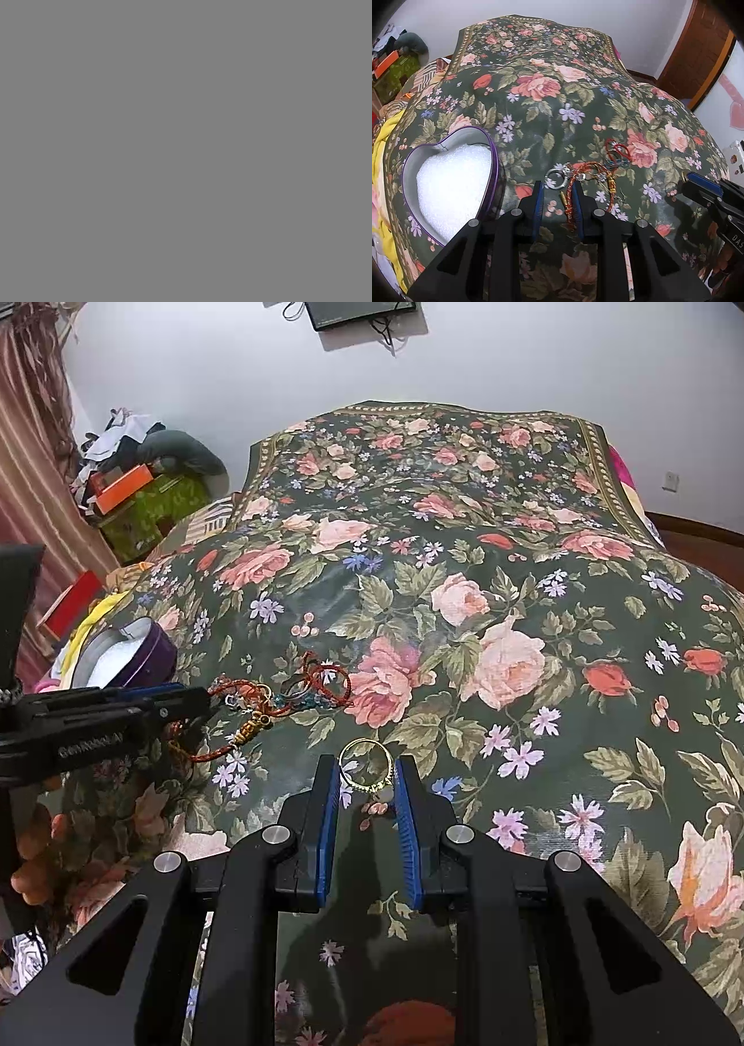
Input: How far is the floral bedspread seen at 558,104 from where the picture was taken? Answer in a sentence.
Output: The camera is 15.1 centimeters from the floral bedspread seen at 558,104.
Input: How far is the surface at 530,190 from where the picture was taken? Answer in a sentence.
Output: The camera is 12.2 centimeters from the surface at 530,190.
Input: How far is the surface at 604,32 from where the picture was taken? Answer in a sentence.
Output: The camera is 108.5 centimeters from the surface at 604,32.
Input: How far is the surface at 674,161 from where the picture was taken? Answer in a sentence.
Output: The camera is 14.6 centimeters from the surface at 674,161.
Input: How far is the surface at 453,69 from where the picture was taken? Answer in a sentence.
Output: The camera is 29.0 centimeters from the surface at 453,69.
